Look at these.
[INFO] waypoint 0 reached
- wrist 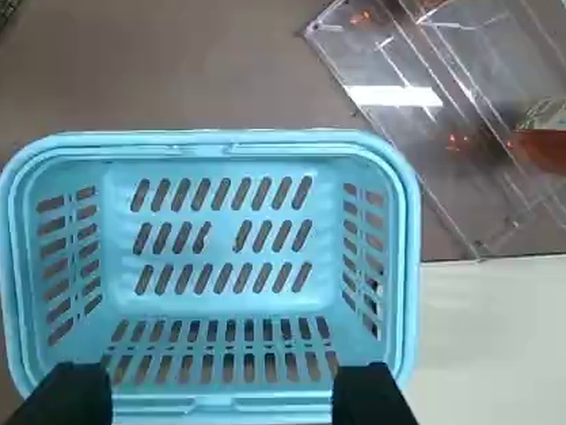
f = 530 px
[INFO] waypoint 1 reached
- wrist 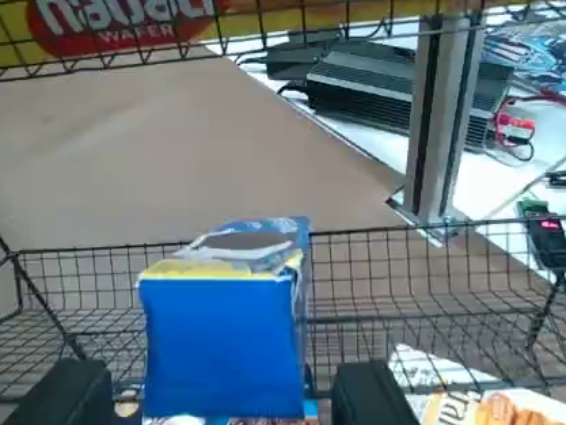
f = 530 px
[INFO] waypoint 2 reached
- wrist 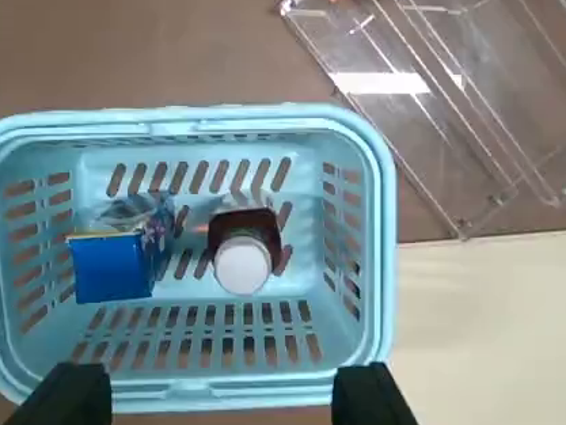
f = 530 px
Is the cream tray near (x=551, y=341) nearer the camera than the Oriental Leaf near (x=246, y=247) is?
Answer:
No.
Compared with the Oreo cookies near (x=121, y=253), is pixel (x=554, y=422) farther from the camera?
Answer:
Yes.
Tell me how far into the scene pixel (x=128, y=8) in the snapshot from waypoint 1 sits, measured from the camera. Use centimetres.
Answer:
15.4 centimeters.
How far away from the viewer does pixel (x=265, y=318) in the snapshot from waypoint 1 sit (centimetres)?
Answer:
18.1 centimeters.
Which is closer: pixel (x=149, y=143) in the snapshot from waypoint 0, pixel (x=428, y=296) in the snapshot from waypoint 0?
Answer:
Pixel (x=149, y=143) in the snapshot from waypoint 0.
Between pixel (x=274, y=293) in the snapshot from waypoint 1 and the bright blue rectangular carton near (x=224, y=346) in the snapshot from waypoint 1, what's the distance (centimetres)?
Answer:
2.6 centimeters.
